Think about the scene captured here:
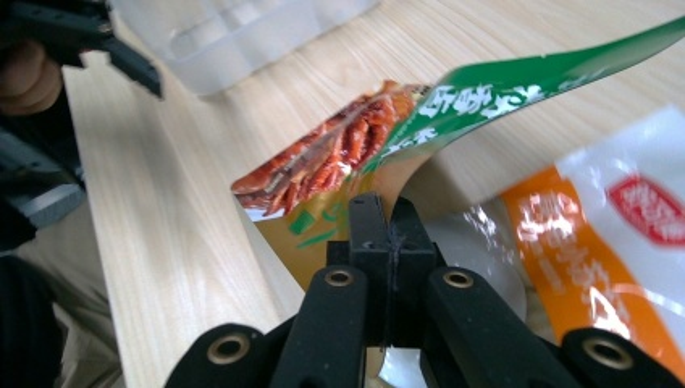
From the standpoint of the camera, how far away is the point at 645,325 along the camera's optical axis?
0.13m

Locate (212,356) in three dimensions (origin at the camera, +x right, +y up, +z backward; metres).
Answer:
(-0.020, -0.025, -0.054)

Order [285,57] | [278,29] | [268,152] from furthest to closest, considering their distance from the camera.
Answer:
[285,57], [278,29], [268,152]

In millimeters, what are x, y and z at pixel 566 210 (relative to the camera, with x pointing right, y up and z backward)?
(112, -8, -174)

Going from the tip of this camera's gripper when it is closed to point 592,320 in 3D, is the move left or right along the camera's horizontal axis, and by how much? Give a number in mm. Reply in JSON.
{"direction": "right", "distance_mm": 93}

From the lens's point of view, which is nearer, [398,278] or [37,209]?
[398,278]

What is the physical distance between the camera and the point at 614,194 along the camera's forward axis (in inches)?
6.78

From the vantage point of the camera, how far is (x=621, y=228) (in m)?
0.16

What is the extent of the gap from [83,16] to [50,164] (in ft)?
0.32

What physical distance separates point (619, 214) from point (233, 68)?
0.30 meters

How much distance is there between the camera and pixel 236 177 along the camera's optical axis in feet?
0.91

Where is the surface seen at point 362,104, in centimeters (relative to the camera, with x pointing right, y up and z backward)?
(1.8, 7.4, -28.7)

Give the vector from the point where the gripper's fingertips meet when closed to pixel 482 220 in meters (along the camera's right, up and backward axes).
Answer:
(0.063, -0.005, -0.066)

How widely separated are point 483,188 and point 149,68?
9.26 inches

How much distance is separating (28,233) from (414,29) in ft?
1.99

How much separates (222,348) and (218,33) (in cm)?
39.7

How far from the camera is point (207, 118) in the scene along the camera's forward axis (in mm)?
318

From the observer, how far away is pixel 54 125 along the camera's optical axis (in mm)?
1004

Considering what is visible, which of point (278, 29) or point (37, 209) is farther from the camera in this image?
point (37, 209)

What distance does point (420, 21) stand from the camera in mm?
333

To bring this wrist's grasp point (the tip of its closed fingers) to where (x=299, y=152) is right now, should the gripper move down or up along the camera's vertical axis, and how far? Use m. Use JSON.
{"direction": "up", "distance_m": 0.042}

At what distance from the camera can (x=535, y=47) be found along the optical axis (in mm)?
290

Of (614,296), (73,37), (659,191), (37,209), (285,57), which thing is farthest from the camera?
(37,209)

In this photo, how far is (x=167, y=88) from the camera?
1.145ft

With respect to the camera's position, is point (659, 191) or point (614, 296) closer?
point (614, 296)

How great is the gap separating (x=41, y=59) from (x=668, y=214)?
36.9cm

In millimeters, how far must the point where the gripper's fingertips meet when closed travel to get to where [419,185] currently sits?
143
